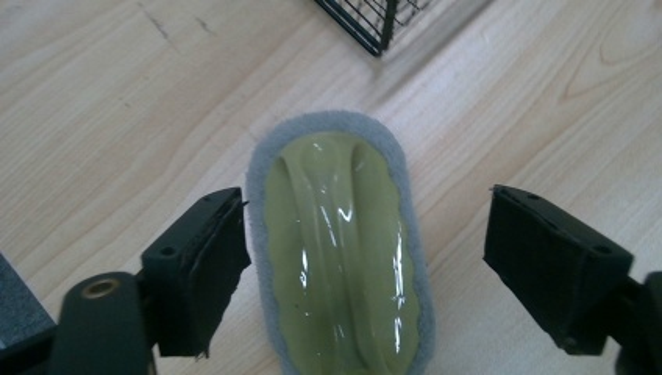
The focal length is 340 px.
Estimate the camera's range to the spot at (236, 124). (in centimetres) 18.9 cm
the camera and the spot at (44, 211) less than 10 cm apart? No
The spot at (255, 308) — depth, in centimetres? 17.6 cm
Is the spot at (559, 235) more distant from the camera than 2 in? Yes
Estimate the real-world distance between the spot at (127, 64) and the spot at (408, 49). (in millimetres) 161 mm
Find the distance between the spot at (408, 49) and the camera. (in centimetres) 18.9 cm
